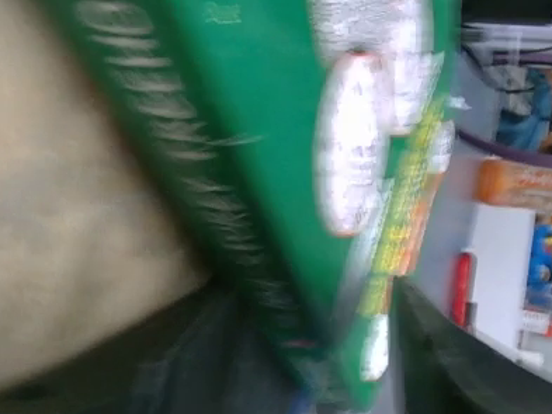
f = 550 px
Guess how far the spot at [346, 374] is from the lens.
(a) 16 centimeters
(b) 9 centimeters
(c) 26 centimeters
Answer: a
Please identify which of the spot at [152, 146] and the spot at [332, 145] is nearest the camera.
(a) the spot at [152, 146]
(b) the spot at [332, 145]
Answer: a
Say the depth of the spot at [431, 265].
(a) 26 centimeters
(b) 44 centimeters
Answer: b
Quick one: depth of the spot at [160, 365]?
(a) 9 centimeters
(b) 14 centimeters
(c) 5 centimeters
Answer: a
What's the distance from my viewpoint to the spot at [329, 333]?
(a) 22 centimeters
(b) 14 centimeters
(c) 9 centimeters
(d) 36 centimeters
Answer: b
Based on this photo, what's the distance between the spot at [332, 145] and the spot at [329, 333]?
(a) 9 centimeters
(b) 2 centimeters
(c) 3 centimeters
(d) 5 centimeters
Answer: d
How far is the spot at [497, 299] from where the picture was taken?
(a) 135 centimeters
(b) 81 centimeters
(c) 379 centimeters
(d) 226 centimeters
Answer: d
